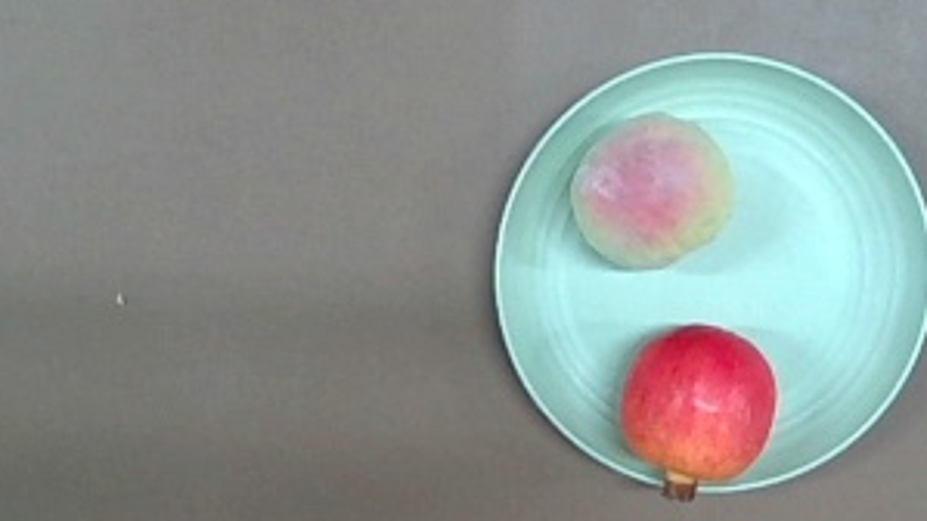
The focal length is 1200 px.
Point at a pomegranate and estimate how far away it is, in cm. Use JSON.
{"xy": [702, 379], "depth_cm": 57.4}
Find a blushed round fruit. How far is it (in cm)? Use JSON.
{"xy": [655, 184], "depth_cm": 56.2}
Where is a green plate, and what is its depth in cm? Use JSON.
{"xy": [820, 271], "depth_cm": 62.7}
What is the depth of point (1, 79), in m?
0.622
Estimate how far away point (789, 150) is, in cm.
61.8
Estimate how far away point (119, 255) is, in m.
0.635
